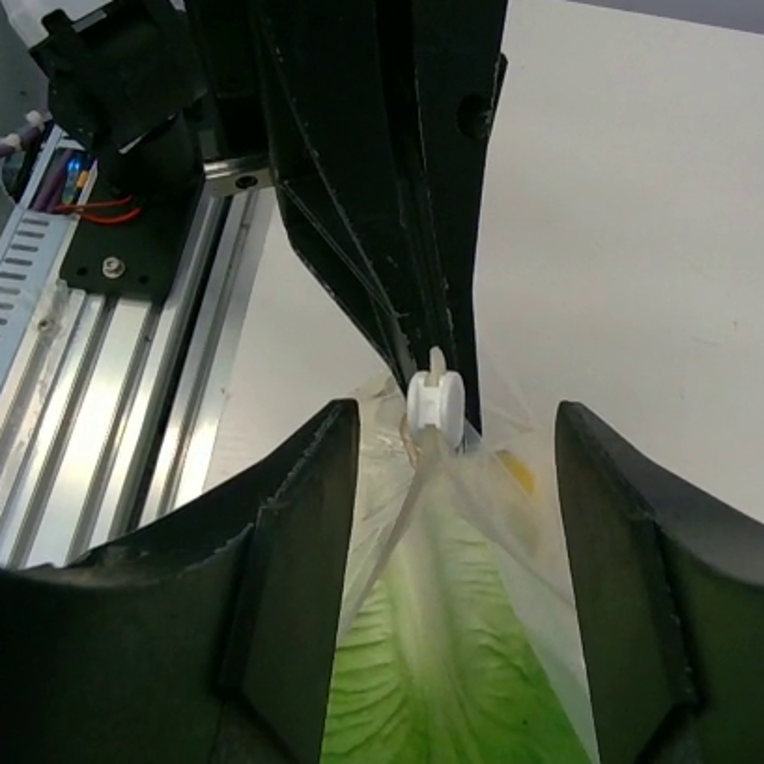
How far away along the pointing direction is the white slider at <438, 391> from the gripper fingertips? Looks like 1.2 centimetres.
